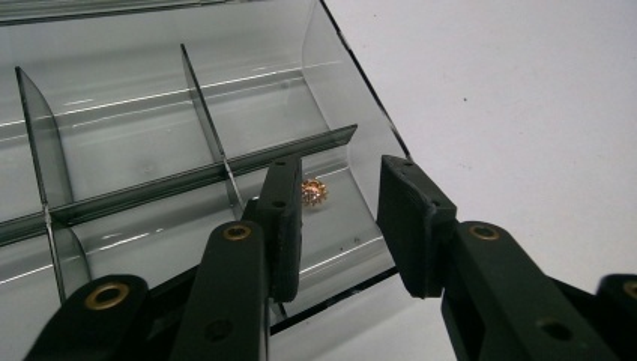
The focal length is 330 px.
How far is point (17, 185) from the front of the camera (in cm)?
12.5

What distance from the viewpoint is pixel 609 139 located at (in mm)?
228

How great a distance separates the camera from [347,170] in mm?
164

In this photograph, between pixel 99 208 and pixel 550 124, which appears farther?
pixel 550 124

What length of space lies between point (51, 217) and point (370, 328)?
0.412ft

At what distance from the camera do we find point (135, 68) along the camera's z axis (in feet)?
0.51

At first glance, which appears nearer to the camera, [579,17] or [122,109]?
[122,109]

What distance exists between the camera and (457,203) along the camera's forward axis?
173 mm

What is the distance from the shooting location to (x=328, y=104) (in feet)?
0.54

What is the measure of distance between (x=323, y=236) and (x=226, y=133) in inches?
2.64

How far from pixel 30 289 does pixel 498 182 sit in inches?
8.68

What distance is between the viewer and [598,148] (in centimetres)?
22.2

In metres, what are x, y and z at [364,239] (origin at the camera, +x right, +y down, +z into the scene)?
(0.021, 0.028, 0.153)

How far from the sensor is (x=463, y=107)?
202mm

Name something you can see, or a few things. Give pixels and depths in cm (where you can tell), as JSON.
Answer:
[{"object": "clear divided box", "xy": [150, 113]}, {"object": "small gold gear", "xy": [314, 193], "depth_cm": 15.1}]

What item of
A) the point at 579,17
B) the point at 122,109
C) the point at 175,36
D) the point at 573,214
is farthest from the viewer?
the point at 579,17

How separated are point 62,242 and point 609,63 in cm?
37.5

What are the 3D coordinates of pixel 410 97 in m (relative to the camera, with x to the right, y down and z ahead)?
(0.055, -0.050, 0.194)
